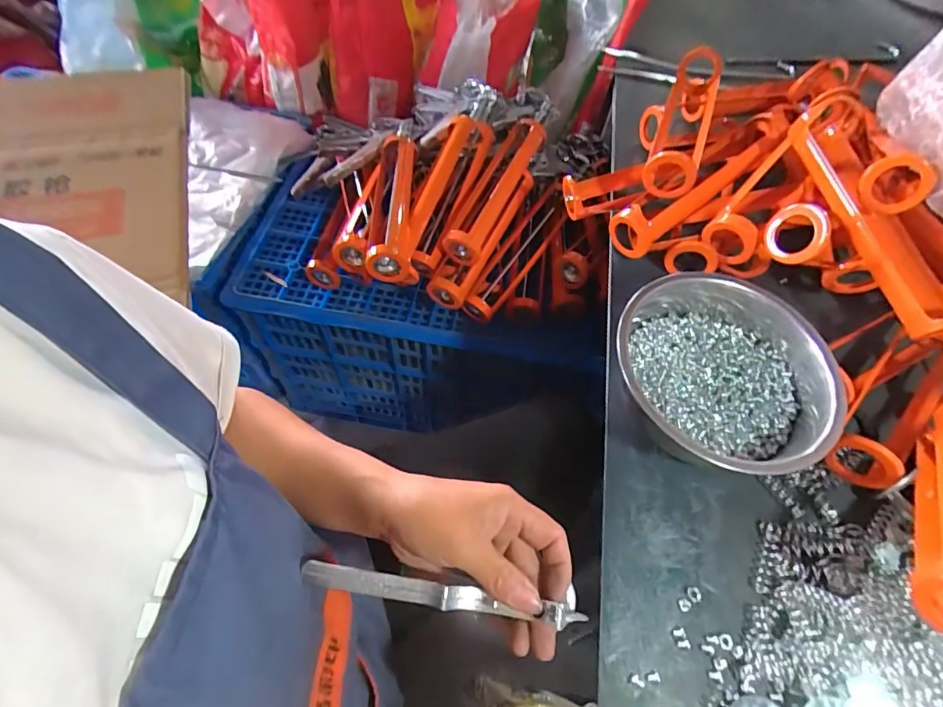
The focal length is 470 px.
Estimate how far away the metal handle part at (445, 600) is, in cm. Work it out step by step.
Edge pixels: (300, 571), (589, 620)
True size ≈ 17.8 cm
Apparent size = √((589 - 300)² + (620 - 571)²) = 293 px
Depth = focal length × true size / apparent size = 470 × 17.8 / 293 = 28.6 cm
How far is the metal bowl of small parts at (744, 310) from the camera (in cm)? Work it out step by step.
Edge pixels: (619, 369), (840, 369)
True size ≈ 20.0 cm
Apparent size = 840 - 619 = 221 px
Depth = focal length × true size / apparent size = 470 × 20.0 / 221 = 42.5 cm
